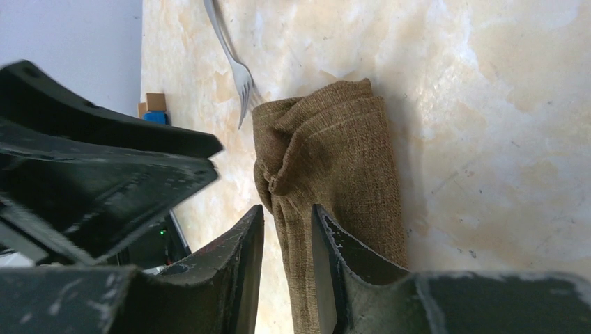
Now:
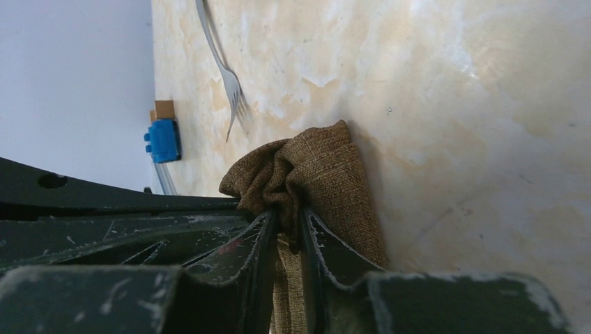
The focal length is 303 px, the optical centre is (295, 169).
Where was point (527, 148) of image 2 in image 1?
[517, 121]
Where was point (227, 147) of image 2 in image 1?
[231, 137]
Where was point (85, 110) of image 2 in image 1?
hidden
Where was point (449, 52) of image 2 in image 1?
[458, 50]
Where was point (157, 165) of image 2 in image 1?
hidden
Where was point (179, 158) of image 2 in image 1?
hidden
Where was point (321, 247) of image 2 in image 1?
on the gripper
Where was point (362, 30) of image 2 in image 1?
[382, 31]
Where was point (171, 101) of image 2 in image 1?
[162, 95]
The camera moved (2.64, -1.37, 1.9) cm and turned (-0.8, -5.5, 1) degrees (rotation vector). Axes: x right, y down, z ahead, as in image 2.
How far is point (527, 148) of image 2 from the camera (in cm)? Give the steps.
In image 1: (517, 121)
Lens distortion: small
Corrected for the turn = (517, 121) rotated by (0.8, 5.5, -1) degrees = (565, 108)
Disparity in y = 108 - 148 = -40 px
Pixels from centre = 108 - 169 = -61 px
Depth = (focal length * move down - pixels from centre * move ahead) / disparity = (303 * (-1.37) - (-61) * 1.9) / (-40) = (-415.11 - (-115.9)) / (-40) = -299.21 / (-40) = 7.5 cm
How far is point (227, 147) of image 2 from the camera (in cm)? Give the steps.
In image 1: (231, 137)
Lens distortion: small
Corrected for the turn = (231, 137) rotated by (0.8, 5.5, -1) degrees = (260, 134)
Disparity in x = 260 - 227 = 33 px
Pixels from centre = 260 - 295 = -35 px
Depth = (focal length * move right - pixels from centre * move ahead) / disparity = (303 * 2.64 - (-35) * 1.9) / 33 = (799.92 - (-66.5)) / 33 = 866.42 / 33 = 26.3 cm
